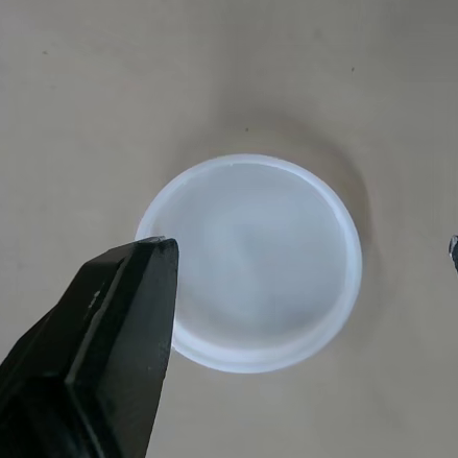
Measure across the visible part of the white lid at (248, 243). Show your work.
True size: about 6.2 cm
Opposite edges: (220, 157), (290, 365)
Size in pixels = sqrt((290 - 220)^2 + (365 - 157)^2) = 219 px
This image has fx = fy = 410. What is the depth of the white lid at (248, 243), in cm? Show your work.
Depth = focal length * true size / size in pixels = 410 * 6.2 / 219 = 11.6 cm
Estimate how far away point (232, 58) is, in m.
0.111
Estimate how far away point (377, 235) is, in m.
0.119
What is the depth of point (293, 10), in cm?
10.8
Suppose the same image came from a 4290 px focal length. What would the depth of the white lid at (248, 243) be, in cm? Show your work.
Depth = focal length * true size / size in pixels = 4290 * 6.2 / 219 = 121.5 cm
